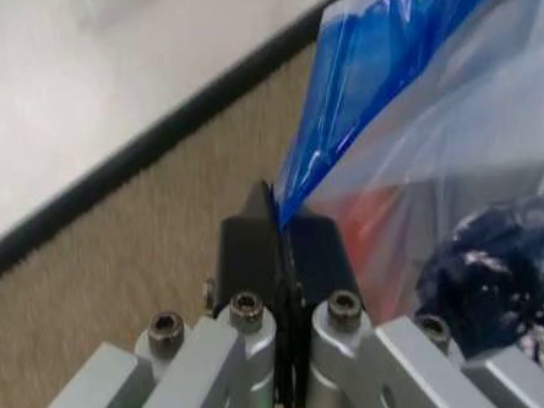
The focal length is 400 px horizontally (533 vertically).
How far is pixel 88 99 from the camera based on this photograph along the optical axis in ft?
1.259

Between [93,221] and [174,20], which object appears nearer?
[174,20]

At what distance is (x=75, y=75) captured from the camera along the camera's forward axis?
0.353 meters

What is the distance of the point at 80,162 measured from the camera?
0.437 meters

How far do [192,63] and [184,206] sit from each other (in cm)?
13.7

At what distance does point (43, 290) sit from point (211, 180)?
0.765ft

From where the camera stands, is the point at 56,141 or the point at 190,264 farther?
the point at 190,264

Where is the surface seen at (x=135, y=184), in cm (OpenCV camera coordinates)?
(-17.9, -1.9, 51.0)

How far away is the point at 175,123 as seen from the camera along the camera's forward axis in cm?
49.8

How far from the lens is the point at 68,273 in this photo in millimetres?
477

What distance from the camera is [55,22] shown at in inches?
12.10

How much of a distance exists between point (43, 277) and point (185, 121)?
0.231m

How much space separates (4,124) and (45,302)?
7.68 inches

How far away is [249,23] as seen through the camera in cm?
46.3

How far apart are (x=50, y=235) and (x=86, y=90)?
0.187m

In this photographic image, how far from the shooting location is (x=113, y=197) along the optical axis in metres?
0.505

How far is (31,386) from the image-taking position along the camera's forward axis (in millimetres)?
437

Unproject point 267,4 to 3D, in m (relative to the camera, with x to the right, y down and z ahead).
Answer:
(-0.005, -0.172, 0.459)

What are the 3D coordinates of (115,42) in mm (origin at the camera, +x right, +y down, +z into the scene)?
(-145, -113, 359)

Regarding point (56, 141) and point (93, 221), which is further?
point (93, 221)

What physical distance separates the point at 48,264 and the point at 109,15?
0.277 meters
